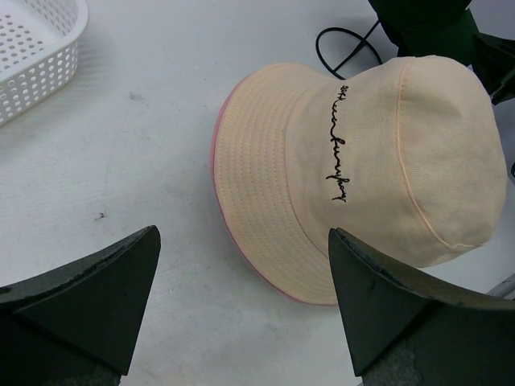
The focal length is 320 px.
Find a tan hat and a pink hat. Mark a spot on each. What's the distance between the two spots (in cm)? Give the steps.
Tan hat: at (386, 161), depth ≈ 20.6 cm
Pink hat: at (216, 165), depth ≈ 27.0 cm
Gap in the image plane ≈ 11.9 cm
Depth gap = 27.0 - 20.6 = 6.4 cm
Total distance = sqrt(gap in the image plane^2 + depth gap^2) = sqrt(11.9^2 + 6.4^2) = 13.5 cm
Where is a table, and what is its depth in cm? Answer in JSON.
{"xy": [146, 145], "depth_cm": 40.0}
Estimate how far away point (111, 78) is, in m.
0.421
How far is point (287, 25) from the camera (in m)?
0.580
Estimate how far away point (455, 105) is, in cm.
19.9
